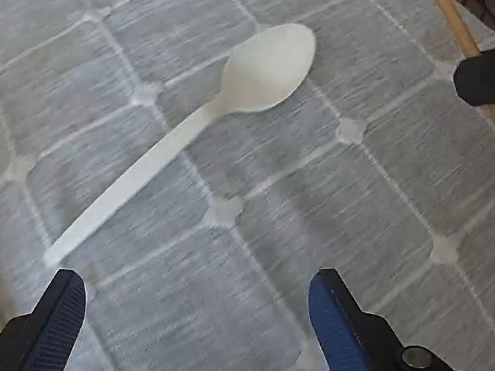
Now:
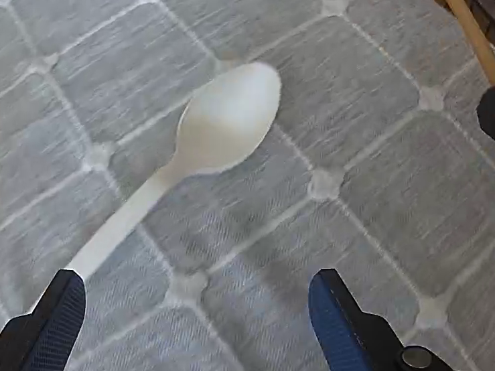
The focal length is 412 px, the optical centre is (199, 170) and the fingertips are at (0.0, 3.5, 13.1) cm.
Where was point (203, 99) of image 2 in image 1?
[245, 52]
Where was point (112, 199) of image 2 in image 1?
[158, 130]
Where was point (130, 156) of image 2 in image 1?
[177, 95]
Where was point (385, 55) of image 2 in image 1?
[404, 32]
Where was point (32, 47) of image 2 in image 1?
[86, 0]
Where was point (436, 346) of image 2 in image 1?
[448, 287]
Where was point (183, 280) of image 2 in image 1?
[221, 203]
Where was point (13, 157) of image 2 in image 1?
[63, 93]
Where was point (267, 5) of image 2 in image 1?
out of view
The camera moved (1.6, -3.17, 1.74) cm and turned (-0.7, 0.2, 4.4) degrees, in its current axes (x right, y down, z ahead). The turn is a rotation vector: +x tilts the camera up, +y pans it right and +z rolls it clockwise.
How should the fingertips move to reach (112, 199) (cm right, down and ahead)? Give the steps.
Match in image 1: (158, 130)
Lens distortion: small
With the camera's turn undone = (158, 130) rotated by (0.7, -0.2, -4.4) degrees = (153, 128)
Shift in y = 128 - 199 = -71 px
Pixels from centre = 128 - 170 = -42 px
Depth = (focal length · move down - pixels from centre · move ahead) / shift = (412 · (-3.17) - (-42) · 1.74) / (-71) = (-1306.04 - (-73.08)) / (-71) = -1232.96 / (-71) = 17.4 cm
Right of the camera = (x - centre x) · depth / focal length = (112 - 199) · 17.4 / 412 = -3.7 cm
Down from the camera = (y - centre y) · depth / focal length = (199 - 170) · 17.4 / 412 = 1.2 cm
From the fingertips = (right, down, depth) - fingertips = (-3.7, 1.2, 17.4) - (0.0, 3.5, 13.1) = (-3.7, -2.3, 4.3) cm
Between the fingers? no
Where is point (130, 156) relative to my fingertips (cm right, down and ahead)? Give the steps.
Match in image 1: (177, 95)
Lens distortion: small
With the camera's turn undone = (177, 95) rotated by (0.7, -0.2, -4.4) degrees = (170, 92)
Shift in y = 92 - 156 = -64 px
Pixels from centre = 92 - 170 = -78 px
Depth = (focal length · move down - pixels from centre · move ahead) / shift = (412 · (-3.17) - (-78) · 1.74) / (-64) = (-1306.04 - (-135.72)) / (-64) = -1170.32 / (-64) = 18.3 cm
Right of the camera = (x - centre x) · depth / focal length = (130 - 199) · 18.3 / 412 = -3.1 cm
Down from the camera = (y - centre y) · depth / focal length = (156 - 170) · 18.3 / 412 = -0.6 cm
From the fingertips = (right, down, depth) - fingertips = (-3.1, -0.6, 18.3) - (0.0, 3.5, 13.1) = (-3.1, -4.1, 5.2) cm
Between the fingers? no
